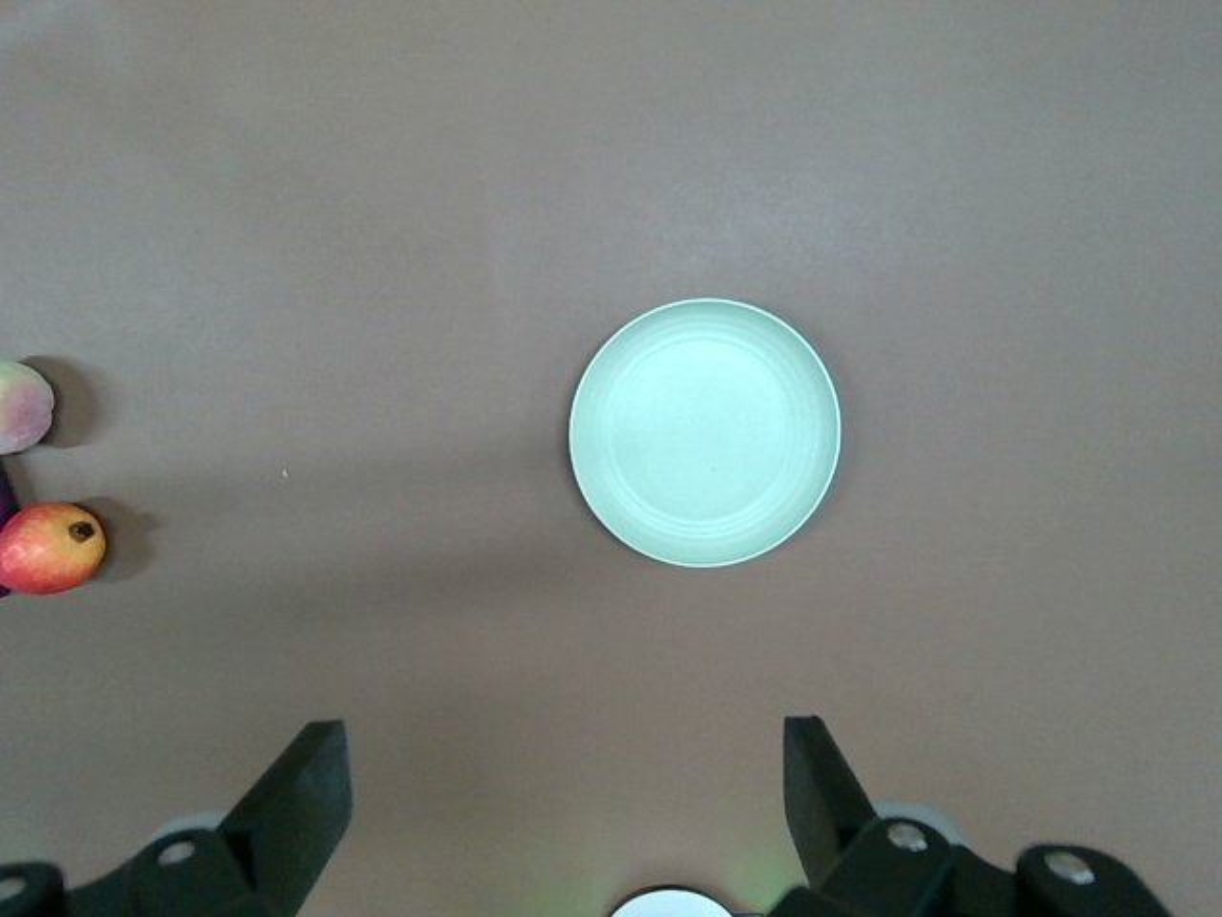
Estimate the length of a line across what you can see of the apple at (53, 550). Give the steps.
Actual size ≈ 7.5 cm
Edges: (53, 503), (53, 593)
Size in pixels = 593 - 503 = 90 px
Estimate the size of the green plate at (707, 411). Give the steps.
Actual size ≈ 22.5 cm
Edges: (569, 433), (839, 433)
Size in pixels = 839 - 569 = 270 px
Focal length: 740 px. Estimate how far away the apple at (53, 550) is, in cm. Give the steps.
Distance = focal length · actual size / size in pixels = 740 · 7.5 / 90 = 61.7 cm
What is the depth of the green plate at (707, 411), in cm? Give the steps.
Distance = focal length · actual size / size in pixels = 740 · 22.5 / 270 = 61.7 cm
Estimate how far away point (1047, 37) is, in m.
0.574
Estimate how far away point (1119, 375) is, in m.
0.619
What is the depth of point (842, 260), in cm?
60.8
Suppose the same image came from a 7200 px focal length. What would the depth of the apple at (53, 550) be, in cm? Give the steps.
Distance = focal length · actual size / size in pixels = 7200 · 7.5 / 90 = 600.0 cm
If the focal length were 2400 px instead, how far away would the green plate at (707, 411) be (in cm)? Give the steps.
Distance = focal length · actual size / size in pixels = 2400 · 22.5 / 270 = 200.0 cm
